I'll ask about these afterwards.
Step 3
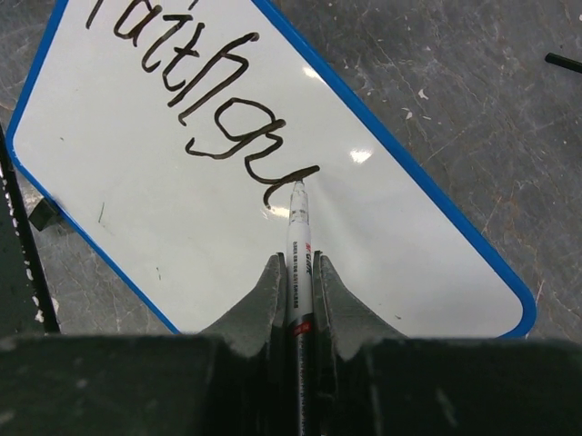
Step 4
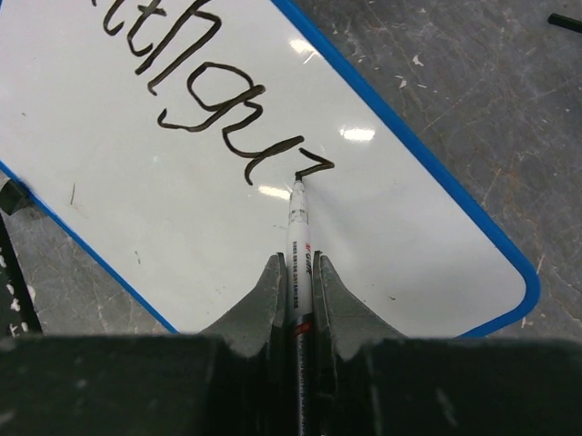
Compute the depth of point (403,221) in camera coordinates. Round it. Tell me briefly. 18 cm from the camera.
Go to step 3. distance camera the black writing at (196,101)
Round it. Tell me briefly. That's 21 cm.
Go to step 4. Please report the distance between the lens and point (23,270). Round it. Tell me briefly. Depth: 29 cm.
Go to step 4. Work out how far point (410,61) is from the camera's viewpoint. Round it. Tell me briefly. 34 cm, roughly.
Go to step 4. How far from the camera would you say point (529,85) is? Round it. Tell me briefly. It's roughly 35 cm from the lens.
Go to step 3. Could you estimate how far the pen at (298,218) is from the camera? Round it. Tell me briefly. Its depth is about 16 cm.
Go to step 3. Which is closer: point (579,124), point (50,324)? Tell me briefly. The closer one is point (50,324).
